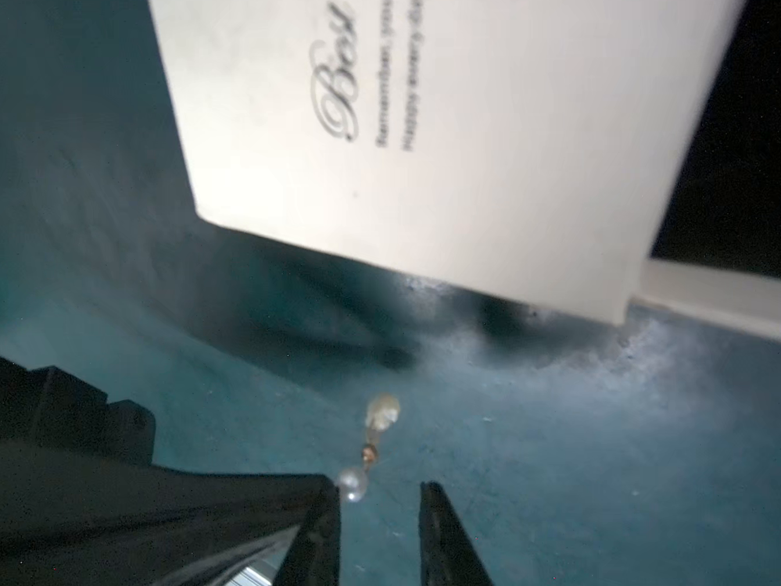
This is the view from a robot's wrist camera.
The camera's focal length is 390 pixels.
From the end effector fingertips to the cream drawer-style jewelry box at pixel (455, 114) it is 8 cm.
